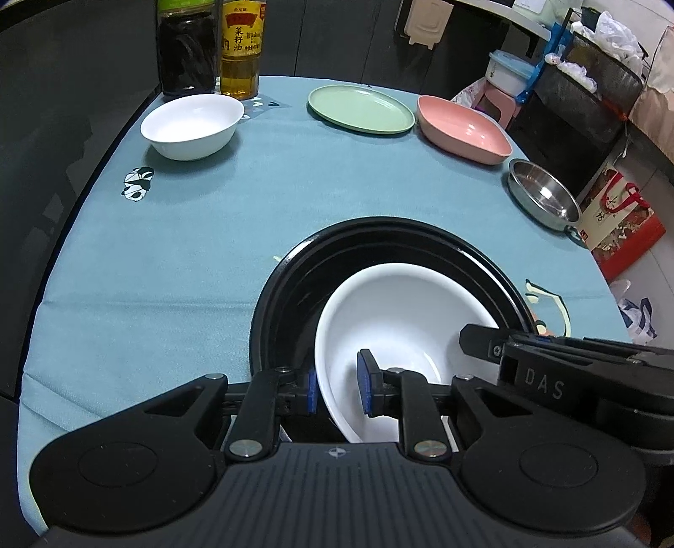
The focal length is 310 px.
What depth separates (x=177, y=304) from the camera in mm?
191

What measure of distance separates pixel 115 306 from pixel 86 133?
36.8 centimetres

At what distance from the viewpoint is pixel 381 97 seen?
0.411 m

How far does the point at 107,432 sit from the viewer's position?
55mm

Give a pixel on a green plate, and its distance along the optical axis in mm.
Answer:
(360,108), 386 mm

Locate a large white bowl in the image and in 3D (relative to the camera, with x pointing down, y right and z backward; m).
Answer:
(403, 324), at (0.025, 0.040, -0.184)

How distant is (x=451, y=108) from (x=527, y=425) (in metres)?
0.481

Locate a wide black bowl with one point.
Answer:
(320, 270)

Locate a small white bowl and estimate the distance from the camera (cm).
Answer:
(191,124), 28.1 cm

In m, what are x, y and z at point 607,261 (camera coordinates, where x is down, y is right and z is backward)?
(-0.070, 0.881, -0.744)

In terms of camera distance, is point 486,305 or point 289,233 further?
point 289,233

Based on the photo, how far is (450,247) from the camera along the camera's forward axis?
197 millimetres

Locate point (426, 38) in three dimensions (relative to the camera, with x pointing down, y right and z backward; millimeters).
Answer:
(-1110, 407, -1075)

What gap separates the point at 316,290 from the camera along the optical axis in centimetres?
18.8

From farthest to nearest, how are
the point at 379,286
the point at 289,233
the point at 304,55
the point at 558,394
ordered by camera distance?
the point at 304,55, the point at 289,233, the point at 379,286, the point at 558,394

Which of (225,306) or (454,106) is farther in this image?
(454,106)

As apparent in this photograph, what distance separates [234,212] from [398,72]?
154.9 centimetres

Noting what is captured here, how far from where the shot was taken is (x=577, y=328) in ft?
0.795

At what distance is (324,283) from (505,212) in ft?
0.823

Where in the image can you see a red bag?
(619, 224)

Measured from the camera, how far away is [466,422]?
0.076 m

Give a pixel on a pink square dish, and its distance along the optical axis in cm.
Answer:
[460, 128], 41.5 cm

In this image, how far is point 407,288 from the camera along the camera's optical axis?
0.177 metres
